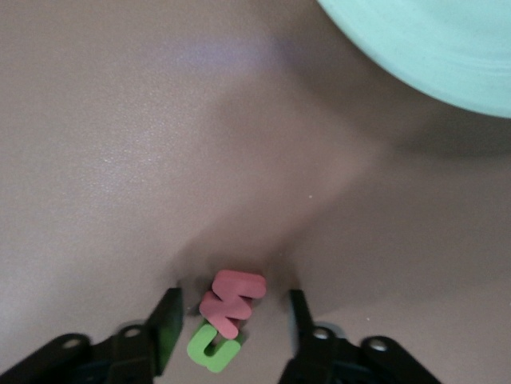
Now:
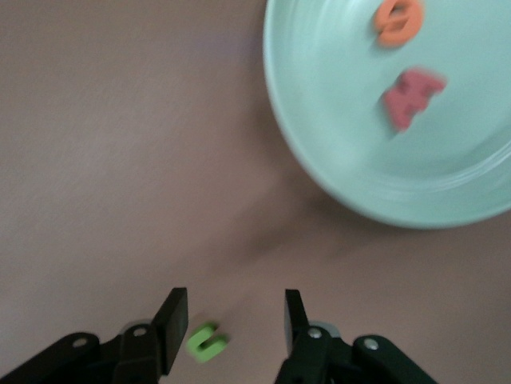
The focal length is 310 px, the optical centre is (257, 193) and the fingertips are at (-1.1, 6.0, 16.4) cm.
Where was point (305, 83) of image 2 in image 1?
out of view
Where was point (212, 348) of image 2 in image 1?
[223, 351]
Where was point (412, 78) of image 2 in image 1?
out of view
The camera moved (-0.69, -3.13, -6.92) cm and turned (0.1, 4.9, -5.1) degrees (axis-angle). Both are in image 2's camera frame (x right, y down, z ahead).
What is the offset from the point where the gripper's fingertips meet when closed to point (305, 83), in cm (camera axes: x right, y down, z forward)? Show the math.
Match in image 1: out of view, so can't triangulate
Depth ≈ 17.8 cm
Right of the camera = (x − centre x) × depth ÷ focal length = (305 − 257) × 17.8 ÷ 310 = 2.8 cm
Down from the camera = (y − centre y) × depth ÷ focal length = (83 − 193) × 17.8 ÷ 310 = -6.3 cm
Offset = (right, down, depth) − fingertips = (2.8, -6.3, 17.8) − (-1.1, 6.0, 16.4) = (3.9, -12.3, 1.4) cm
Between the fingers? no
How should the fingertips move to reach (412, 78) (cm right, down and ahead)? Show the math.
Match in image 1: out of view, so can't triangulate
Depth ≈ 17.9 cm
Right of the camera = (x − centre x) × depth ÷ focal length = (412 − 257) × 17.9 ÷ 310 = 8.9 cm
Down from the camera = (y − centre y) × depth ÷ focal length = (78 − 193) × 17.9 ÷ 310 = -6.6 cm
Offset = (right, down, depth) − fingertips = (8.9, -6.6, 17.9) − (-1.1, 6.0, 16.4) = (10.0, -12.6, 1.5) cm
Between the fingers? no
